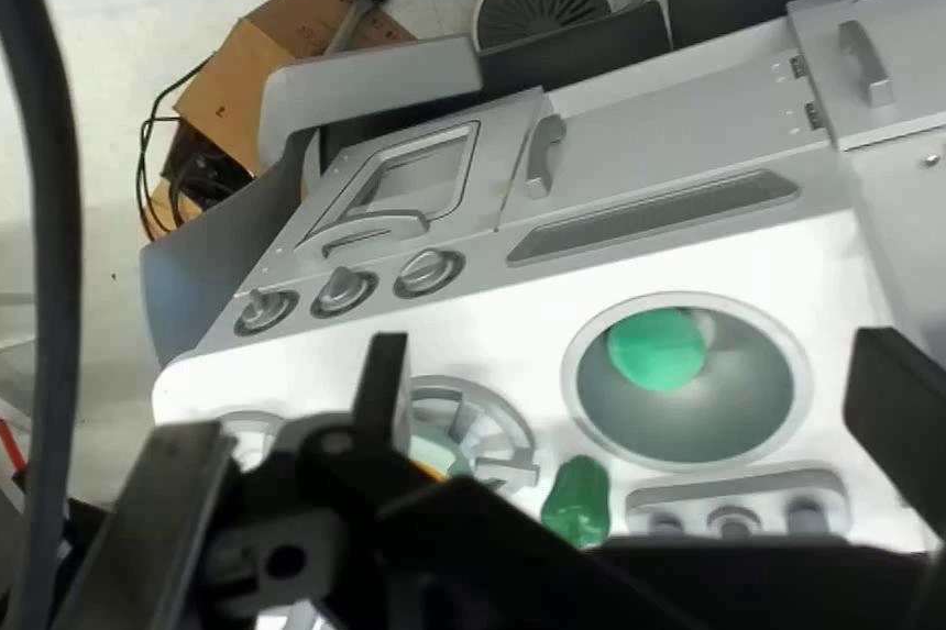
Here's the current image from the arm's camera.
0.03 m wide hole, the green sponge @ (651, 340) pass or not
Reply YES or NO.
NO
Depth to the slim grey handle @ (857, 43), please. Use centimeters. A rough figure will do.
Roughly 60 cm from the viewpoint.
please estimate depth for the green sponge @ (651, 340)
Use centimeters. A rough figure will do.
Somewhere near 54 cm.
